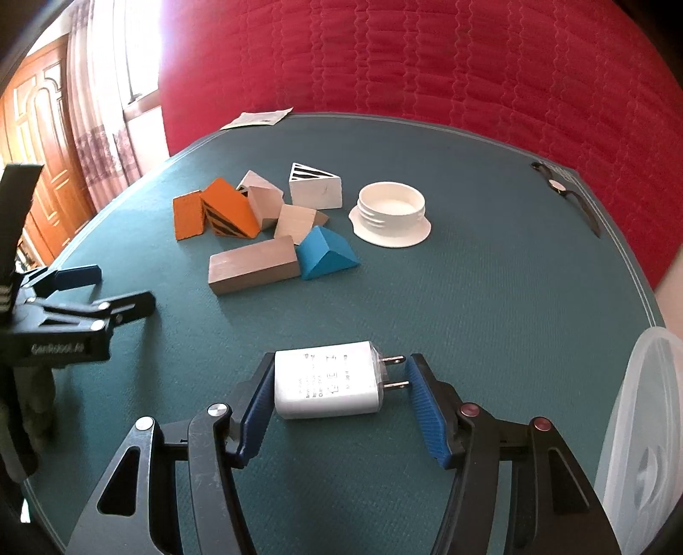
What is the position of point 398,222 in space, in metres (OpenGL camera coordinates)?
(0.038, 0.047, -0.176)

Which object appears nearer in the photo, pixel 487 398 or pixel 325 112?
pixel 487 398

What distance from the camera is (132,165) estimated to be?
4.031 ft

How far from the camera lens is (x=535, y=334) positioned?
13.2cm

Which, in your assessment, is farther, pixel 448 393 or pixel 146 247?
pixel 146 247

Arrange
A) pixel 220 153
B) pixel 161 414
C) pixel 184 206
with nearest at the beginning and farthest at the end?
1. pixel 161 414
2. pixel 184 206
3. pixel 220 153

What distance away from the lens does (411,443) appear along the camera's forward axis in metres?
0.101

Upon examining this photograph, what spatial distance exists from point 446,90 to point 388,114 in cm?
13.5

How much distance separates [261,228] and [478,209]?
196 mm

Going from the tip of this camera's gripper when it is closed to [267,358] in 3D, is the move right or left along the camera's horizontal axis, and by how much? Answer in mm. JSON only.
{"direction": "left", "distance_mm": 34}

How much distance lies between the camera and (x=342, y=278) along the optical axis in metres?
0.166

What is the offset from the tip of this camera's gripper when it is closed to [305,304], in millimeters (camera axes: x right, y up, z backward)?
(-23, 28, -25)

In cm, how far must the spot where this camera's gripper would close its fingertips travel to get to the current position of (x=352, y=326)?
2.2

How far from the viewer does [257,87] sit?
0.480m

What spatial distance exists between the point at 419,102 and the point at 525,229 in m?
0.377

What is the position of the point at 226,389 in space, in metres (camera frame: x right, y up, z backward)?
(-0.059, -0.051, -0.119)

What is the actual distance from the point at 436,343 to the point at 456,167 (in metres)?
0.252

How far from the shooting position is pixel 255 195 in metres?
0.183

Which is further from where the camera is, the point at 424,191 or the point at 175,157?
the point at 175,157

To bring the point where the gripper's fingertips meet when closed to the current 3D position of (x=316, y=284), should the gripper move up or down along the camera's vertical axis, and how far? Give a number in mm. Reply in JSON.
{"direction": "up", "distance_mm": 40}

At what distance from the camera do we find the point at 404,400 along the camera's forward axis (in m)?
0.115

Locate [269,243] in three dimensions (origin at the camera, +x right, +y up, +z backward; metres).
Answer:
(-0.049, 0.031, -0.168)

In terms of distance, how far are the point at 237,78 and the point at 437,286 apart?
70.4cm

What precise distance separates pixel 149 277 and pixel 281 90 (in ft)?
1.796

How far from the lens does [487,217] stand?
213mm

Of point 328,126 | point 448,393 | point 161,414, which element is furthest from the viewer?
point 328,126

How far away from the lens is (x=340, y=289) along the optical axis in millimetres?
160
